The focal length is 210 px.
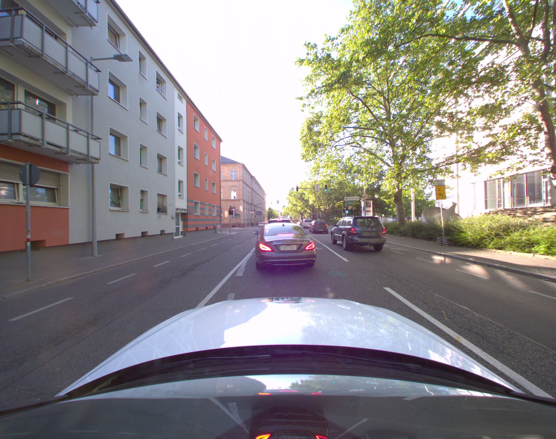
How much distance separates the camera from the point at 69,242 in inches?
324

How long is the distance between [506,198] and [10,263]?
102ft

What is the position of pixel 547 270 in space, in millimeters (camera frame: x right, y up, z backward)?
(7405, -1432, -5789)

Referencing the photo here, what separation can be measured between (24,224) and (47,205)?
1.24m

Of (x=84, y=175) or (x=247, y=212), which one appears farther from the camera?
(x=247, y=212)

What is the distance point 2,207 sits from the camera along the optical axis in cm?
629

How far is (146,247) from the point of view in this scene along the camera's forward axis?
12.3 m

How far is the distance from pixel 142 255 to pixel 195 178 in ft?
42.2

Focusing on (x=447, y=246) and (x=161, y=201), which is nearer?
(x=447, y=246)

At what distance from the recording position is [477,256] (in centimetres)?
779

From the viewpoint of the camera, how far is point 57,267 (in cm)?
714

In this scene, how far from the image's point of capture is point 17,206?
665cm

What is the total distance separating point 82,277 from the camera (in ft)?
20.6

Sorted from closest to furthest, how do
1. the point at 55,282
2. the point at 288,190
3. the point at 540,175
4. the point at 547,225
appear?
the point at 55,282 < the point at 540,175 < the point at 547,225 < the point at 288,190

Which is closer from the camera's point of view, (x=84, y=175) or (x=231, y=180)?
(x=84, y=175)

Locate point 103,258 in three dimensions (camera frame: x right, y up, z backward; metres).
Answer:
(-7.47, -1.68, -8.73)

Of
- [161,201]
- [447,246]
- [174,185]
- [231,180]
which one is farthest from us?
[231,180]

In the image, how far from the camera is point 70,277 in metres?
6.05

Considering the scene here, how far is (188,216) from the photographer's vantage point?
18383 mm

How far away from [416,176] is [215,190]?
70.2 ft

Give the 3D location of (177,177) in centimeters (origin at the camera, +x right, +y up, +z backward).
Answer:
(-841, 323, -1683)

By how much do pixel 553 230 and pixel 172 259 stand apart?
45.9 feet

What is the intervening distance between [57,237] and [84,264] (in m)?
1.56
